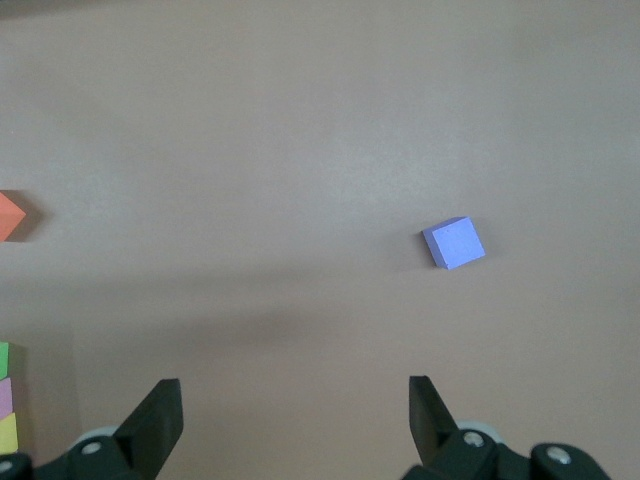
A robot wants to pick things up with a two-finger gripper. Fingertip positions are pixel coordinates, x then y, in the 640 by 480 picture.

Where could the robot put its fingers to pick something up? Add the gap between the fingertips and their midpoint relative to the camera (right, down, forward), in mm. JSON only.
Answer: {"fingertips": [[432, 220], [472, 263]], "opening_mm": 90, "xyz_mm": [199, 1, 590]}

